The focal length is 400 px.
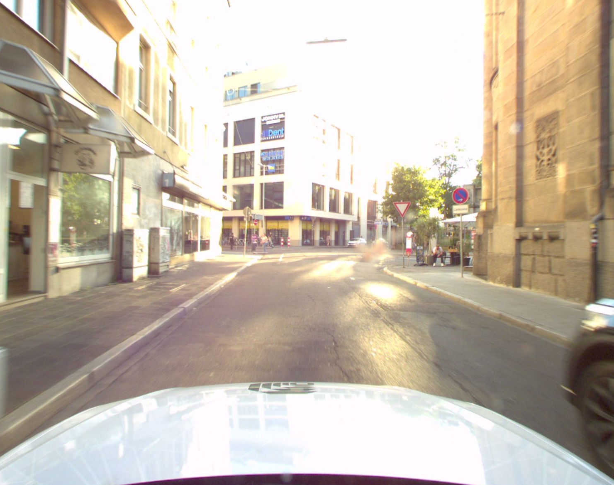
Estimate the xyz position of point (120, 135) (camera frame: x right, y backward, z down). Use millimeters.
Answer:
(-4166, -8569, -2336)

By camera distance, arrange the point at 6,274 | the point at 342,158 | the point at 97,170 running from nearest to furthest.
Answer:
the point at 6,274, the point at 97,170, the point at 342,158

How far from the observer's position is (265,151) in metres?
53.4

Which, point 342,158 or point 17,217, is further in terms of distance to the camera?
point 342,158

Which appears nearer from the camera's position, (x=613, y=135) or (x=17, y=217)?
(x=613, y=135)

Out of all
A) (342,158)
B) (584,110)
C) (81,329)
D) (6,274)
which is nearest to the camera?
(81,329)

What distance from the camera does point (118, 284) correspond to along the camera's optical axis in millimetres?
10222

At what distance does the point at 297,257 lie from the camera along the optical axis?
26077 mm

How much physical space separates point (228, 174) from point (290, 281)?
1744 inches

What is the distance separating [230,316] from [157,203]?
26.7 feet

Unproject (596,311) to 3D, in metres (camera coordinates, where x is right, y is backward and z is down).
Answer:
(1.96, -2.93, 0.46)

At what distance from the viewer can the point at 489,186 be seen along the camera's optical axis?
15763 mm

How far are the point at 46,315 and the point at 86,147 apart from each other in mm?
3474

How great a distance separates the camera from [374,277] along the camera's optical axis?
48.4 ft

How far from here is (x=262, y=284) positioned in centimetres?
1224

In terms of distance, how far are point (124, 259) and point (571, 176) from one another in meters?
11.4

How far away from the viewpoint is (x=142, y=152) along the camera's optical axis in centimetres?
1035

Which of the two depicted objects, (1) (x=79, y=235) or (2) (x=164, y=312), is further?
(1) (x=79, y=235)

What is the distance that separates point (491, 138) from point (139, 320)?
14.3m

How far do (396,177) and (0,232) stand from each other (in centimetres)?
4307

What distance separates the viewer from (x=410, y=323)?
7.06 metres

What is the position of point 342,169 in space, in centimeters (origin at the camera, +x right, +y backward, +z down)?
(494, -5882, -1059)

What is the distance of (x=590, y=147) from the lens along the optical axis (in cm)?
898
